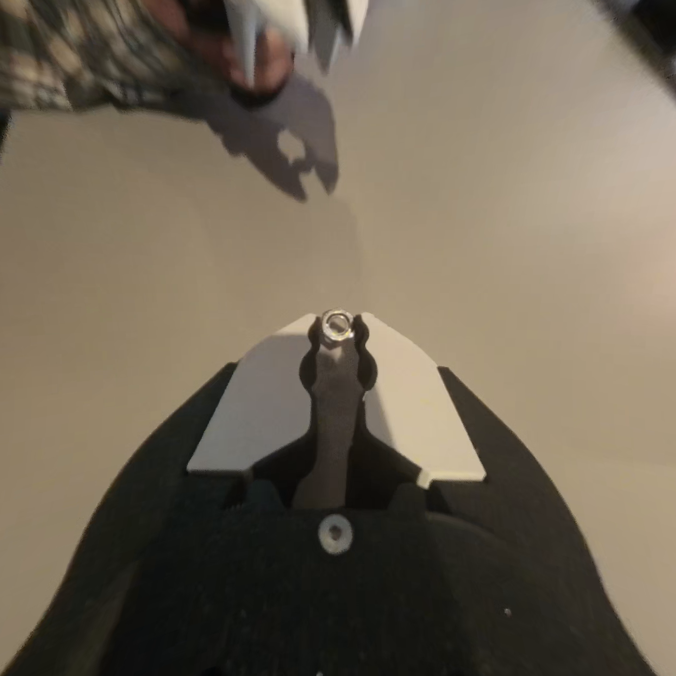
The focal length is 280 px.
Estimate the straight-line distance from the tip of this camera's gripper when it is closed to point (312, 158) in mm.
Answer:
162

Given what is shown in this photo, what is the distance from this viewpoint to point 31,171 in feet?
0.726

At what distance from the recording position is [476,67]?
271 millimetres

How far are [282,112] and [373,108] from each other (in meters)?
0.080

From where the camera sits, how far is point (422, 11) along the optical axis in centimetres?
30.0

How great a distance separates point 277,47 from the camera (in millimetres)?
182

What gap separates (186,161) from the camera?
0.743 ft

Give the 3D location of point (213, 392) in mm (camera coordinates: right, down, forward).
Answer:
(-36, 16, 82)

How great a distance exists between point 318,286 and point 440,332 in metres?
0.085

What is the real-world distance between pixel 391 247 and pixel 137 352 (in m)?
0.180

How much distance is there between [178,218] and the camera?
20.9cm

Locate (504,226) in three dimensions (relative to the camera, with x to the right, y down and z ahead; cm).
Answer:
(12.3, -8.2, 21.0)

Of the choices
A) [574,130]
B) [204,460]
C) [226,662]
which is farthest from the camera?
[574,130]

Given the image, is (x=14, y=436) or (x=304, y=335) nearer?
(x=304, y=335)

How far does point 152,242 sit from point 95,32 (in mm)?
150

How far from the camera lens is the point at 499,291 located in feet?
0.629

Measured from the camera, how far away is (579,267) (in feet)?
0.651

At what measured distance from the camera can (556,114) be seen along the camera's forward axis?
250 millimetres

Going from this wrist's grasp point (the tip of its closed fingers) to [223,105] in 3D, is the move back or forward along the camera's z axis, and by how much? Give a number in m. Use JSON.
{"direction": "forward", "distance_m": 0.105}

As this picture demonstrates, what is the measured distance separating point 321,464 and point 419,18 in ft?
1.431

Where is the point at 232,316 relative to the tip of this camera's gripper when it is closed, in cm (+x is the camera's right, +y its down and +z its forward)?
(-6.8, -0.4, 4.0)

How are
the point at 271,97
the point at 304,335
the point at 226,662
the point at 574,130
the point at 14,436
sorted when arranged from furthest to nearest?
the point at 574,130 → the point at 271,97 → the point at 14,436 → the point at 304,335 → the point at 226,662

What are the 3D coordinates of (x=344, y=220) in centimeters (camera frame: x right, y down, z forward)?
(0.5, -8.7, 21.0)

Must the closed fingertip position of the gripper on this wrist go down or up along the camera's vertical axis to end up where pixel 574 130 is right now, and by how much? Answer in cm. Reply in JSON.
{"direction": "up", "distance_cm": 16.9}

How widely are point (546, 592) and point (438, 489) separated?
2.1 centimetres

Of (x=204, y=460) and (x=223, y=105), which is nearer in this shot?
(x=204, y=460)

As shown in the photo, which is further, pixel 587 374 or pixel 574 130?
pixel 574 130
